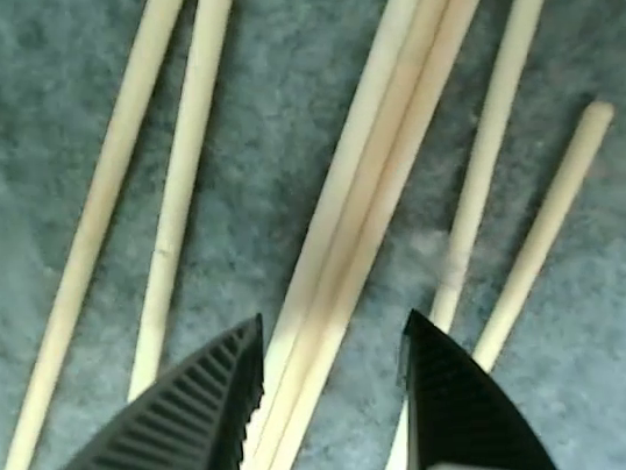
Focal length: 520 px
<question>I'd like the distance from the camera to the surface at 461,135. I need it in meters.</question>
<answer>The depth is 0.140m.</answer>
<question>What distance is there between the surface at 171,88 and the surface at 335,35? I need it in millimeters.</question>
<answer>That's roughly 45mm.</answer>
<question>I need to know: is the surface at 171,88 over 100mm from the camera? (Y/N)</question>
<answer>Y</answer>
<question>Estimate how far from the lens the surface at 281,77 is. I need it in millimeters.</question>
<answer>Close to 138mm.</answer>
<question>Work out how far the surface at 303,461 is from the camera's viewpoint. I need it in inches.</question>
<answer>It's about 6.9in away.</answer>
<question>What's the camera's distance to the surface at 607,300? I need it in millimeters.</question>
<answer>Estimated at 154mm.</answer>
